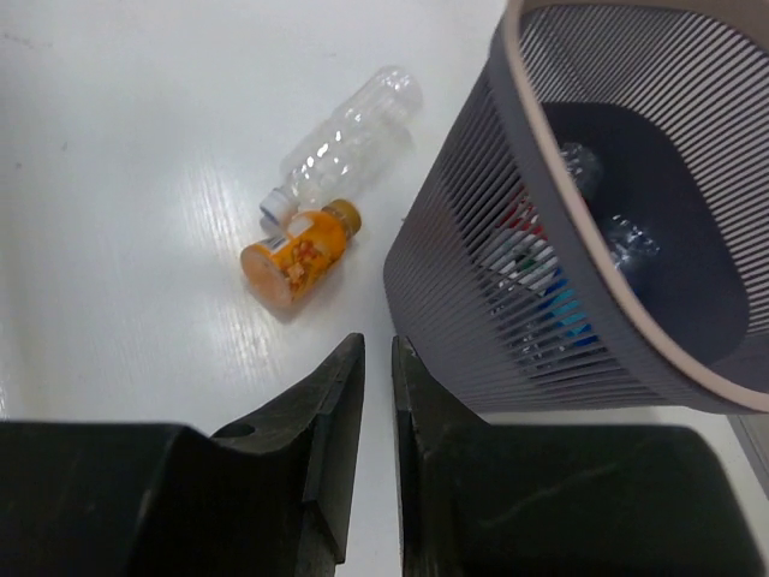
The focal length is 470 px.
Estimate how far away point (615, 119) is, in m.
0.386
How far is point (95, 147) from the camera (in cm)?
44.4
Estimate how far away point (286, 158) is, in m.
0.472
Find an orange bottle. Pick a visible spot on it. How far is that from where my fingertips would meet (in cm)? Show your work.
Where the fingertips would meet: pixel (376, 345), depth ≈ 14.9 cm
Orange bottle: pixel (286, 263), depth ≈ 39.2 cm
Ahead = object depth − fingertip depth = 39.2 − 14.9 = 24.3 cm
Right of the fingertips ≈ -8.4 cm
Down from the fingertips ≈ -3.7 cm
Distance = √(ahead² + right² + down²) = √(24.3² + (-8.4)² + (-3.7)²) = 26.0 cm
